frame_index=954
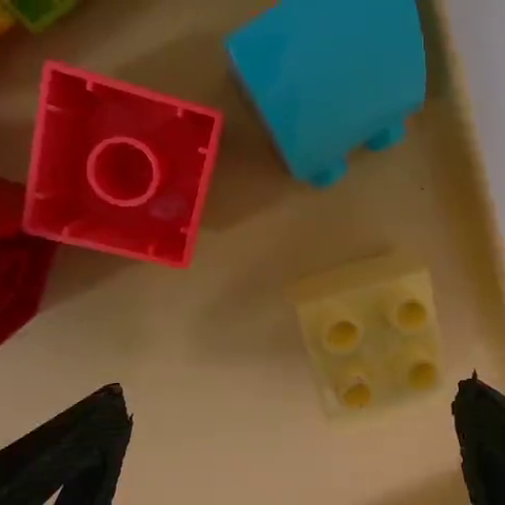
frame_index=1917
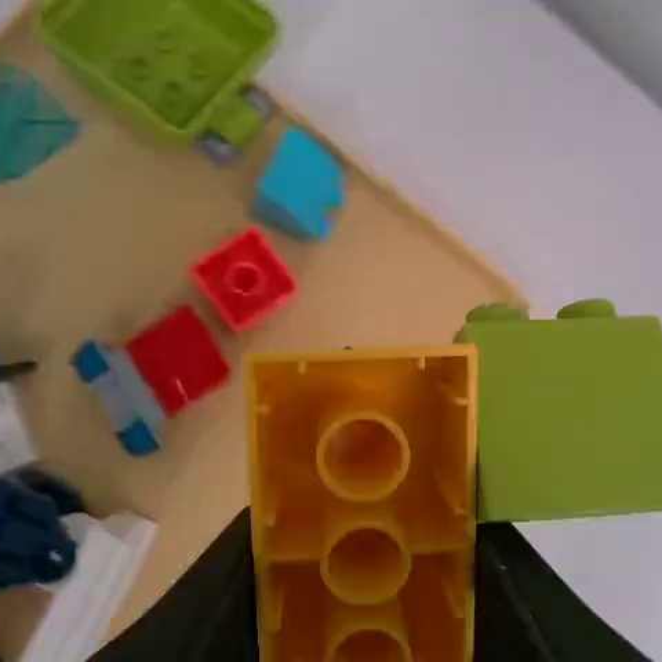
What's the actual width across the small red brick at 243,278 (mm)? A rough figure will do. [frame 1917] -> 32 millimetres
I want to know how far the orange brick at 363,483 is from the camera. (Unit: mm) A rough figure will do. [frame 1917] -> 78 millimetres
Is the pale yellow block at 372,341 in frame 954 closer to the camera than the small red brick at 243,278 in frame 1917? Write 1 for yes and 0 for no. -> 1
